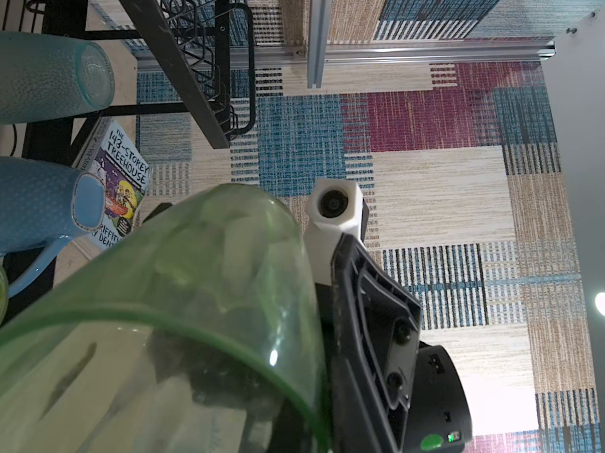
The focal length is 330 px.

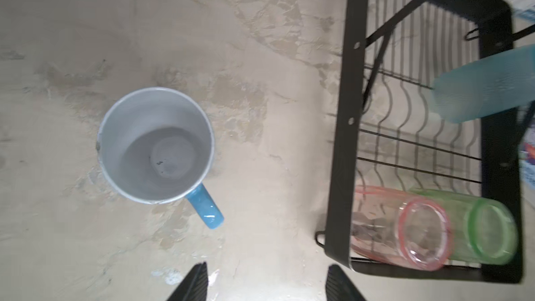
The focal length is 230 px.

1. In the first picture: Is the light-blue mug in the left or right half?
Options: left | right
left
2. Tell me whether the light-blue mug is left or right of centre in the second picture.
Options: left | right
left
